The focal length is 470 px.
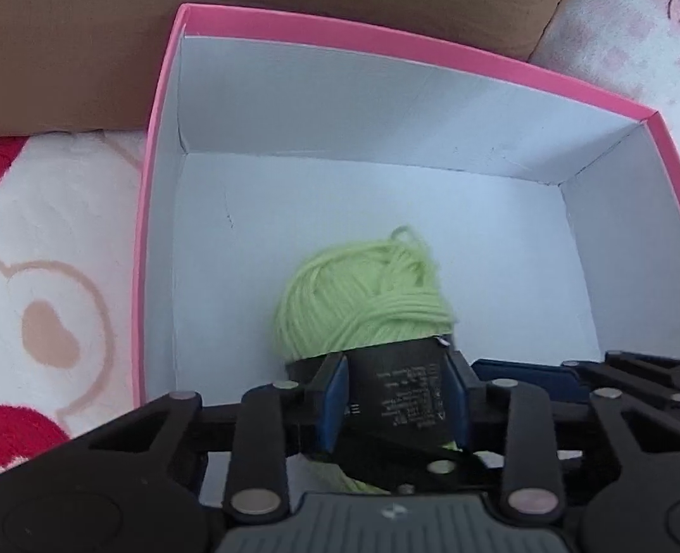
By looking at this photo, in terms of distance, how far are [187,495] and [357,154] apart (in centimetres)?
24.7

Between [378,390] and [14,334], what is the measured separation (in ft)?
0.613

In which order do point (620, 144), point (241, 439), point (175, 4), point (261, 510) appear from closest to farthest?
point (261, 510), point (241, 439), point (175, 4), point (620, 144)

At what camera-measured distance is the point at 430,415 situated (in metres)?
0.145

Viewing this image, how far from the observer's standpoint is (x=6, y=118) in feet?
0.676

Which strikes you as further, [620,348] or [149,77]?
[620,348]

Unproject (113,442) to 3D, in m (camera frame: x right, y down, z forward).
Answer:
(-0.045, 0.033, 0.081)

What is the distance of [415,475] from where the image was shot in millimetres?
131

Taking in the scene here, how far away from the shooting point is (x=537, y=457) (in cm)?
7.1

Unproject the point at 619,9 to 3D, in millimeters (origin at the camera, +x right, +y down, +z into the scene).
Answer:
(168, -164, 218)

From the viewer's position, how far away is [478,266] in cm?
29.3

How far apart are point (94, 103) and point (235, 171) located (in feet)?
0.303

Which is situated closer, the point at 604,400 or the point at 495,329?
the point at 604,400

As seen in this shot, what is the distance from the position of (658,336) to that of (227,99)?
29.0 centimetres

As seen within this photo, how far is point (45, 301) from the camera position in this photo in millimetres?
210

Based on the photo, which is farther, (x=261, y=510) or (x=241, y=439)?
(x=241, y=439)

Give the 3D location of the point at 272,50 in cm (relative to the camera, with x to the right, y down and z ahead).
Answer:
(-3.1, -9.8, 18.9)

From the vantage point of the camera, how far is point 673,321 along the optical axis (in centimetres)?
24.0

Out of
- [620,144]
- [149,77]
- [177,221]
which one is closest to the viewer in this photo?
[149,77]

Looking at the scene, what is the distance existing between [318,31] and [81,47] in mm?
114

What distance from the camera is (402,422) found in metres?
0.144

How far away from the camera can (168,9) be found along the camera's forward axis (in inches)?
6.80

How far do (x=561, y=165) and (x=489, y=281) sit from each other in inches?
4.11
